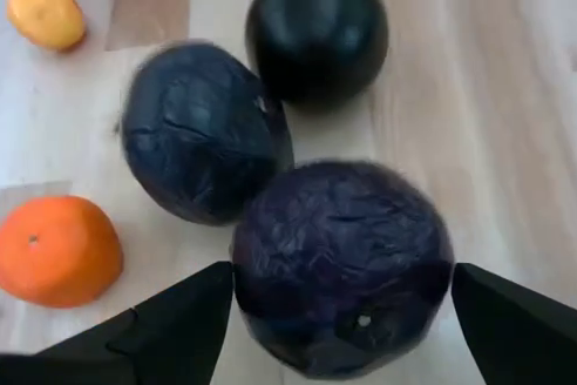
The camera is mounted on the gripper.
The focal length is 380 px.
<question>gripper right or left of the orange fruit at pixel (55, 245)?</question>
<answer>right</answer>
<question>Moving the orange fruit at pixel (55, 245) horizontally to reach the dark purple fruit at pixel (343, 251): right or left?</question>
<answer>right</answer>
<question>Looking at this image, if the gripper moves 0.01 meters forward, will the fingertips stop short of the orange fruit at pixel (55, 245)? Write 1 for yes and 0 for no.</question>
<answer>1</answer>
